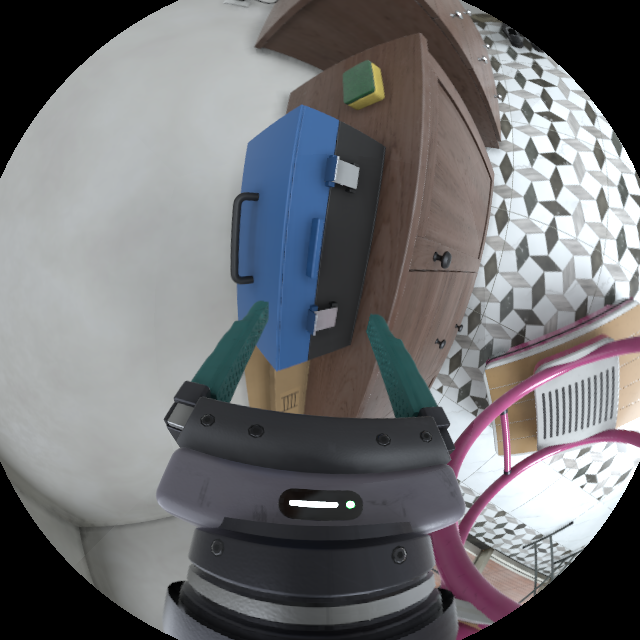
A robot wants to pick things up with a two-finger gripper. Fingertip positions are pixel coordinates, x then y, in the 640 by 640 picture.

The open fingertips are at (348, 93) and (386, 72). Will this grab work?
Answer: Yes

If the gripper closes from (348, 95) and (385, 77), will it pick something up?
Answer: Yes

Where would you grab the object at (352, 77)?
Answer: [[349, 110], [387, 95]]

